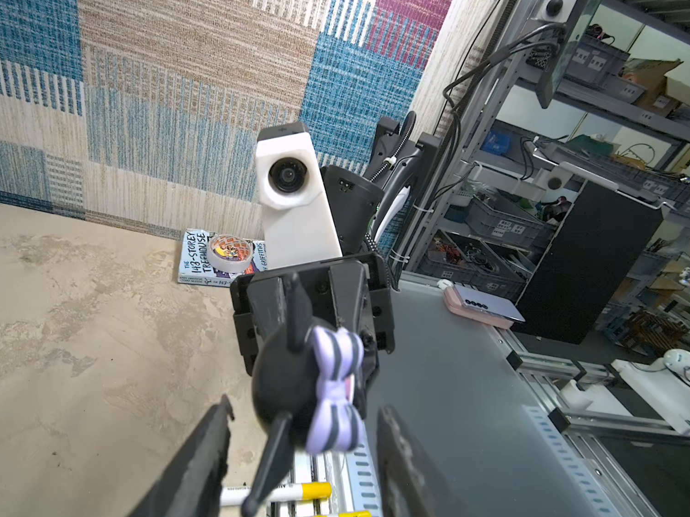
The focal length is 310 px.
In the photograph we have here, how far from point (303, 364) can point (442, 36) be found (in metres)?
0.676

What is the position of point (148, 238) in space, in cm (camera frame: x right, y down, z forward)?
(-41.3, -3.9, 59.8)

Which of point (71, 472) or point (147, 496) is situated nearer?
point (147, 496)

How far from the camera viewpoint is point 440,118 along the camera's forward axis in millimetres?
662

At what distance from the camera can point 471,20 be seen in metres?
0.585

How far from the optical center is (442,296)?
2.753ft

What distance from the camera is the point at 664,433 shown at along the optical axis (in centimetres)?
68.0

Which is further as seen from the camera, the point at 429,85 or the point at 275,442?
the point at 429,85

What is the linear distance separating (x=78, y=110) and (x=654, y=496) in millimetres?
1177

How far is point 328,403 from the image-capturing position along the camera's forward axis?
84mm

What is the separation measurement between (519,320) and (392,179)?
58.1 cm

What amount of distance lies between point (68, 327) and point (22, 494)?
198mm

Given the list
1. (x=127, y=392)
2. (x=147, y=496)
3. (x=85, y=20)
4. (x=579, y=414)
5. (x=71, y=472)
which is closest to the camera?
(x=147, y=496)

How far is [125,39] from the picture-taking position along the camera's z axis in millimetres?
478

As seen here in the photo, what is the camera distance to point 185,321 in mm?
476

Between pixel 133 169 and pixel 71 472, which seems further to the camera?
pixel 133 169

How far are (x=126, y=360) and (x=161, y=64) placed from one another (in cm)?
47.5

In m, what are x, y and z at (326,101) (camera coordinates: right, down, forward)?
(-0.039, -0.289, 0.597)

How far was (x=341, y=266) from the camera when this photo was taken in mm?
183

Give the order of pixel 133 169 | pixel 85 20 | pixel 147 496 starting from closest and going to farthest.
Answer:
pixel 147 496
pixel 85 20
pixel 133 169

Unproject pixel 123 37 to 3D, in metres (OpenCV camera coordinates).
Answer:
(-0.385, -0.360, 0.476)

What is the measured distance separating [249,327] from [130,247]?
1.670 feet

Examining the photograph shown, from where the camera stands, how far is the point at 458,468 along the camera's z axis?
1.545 ft
